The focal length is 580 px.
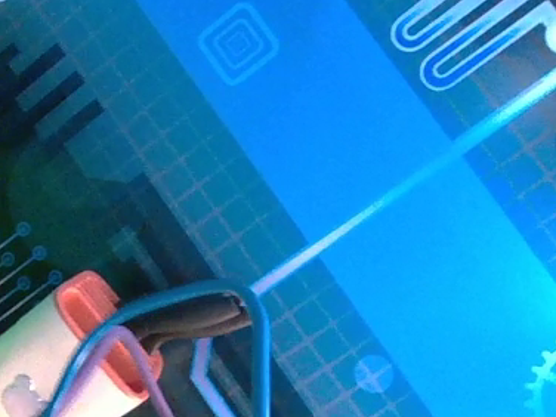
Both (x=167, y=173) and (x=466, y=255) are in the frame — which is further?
(x=167, y=173)

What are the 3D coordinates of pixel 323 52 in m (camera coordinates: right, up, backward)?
(0.049, 0.173, -0.666)

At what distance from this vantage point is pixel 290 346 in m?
0.652

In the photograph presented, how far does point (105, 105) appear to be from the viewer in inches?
27.28

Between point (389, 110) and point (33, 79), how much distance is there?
430mm

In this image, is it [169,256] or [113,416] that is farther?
[169,256]

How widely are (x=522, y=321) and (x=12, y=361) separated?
1.701ft

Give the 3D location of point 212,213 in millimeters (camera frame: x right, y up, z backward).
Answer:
(-77, -7, -671)

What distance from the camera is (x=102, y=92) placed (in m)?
0.694

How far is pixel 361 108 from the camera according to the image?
25.90 inches

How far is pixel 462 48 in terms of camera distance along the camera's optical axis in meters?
0.649

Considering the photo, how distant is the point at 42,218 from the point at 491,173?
0.524 meters

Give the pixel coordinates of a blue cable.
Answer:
(258, 394)

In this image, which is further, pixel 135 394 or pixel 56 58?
pixel 56 58

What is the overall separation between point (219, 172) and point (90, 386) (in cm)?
28.9

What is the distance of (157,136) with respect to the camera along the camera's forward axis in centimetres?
68.4

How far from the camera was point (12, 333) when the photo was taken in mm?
499

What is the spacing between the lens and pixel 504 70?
64.2 centimetres
